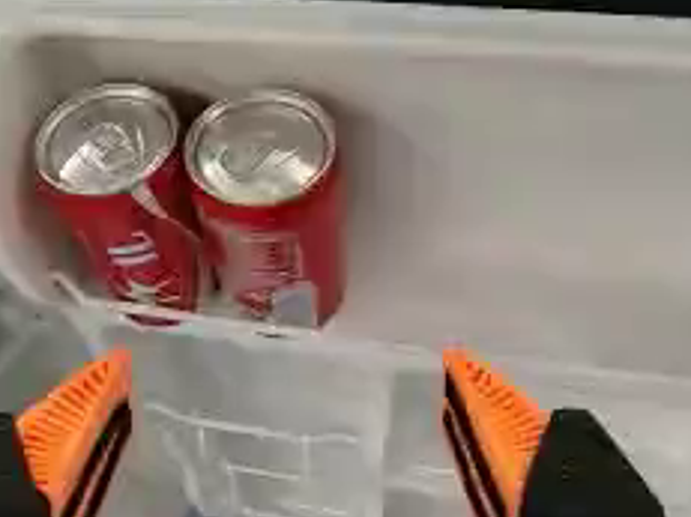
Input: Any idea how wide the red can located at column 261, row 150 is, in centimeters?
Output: About 5.2 cm
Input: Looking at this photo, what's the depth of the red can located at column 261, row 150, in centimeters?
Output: About 25.3 cm
